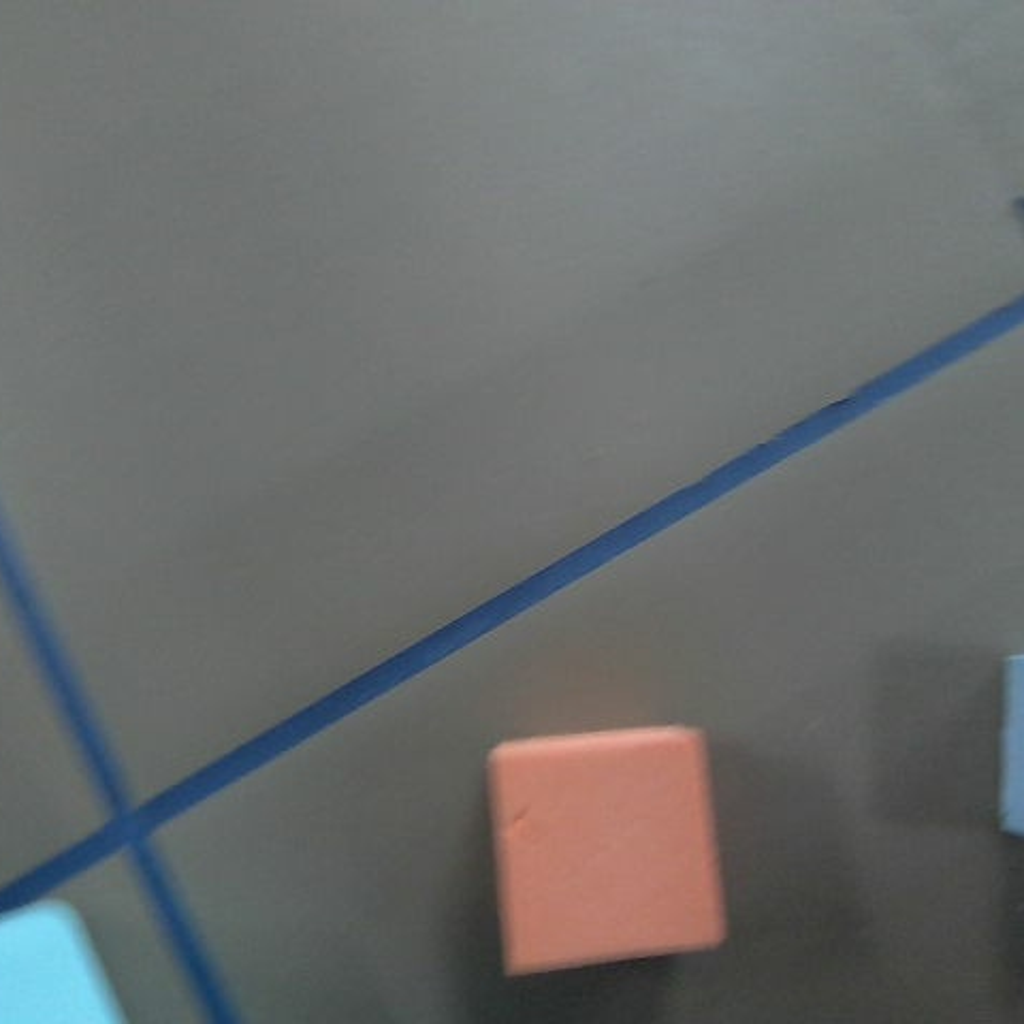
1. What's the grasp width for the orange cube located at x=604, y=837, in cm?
6.4 cm
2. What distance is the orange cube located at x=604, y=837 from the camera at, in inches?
11.6 in
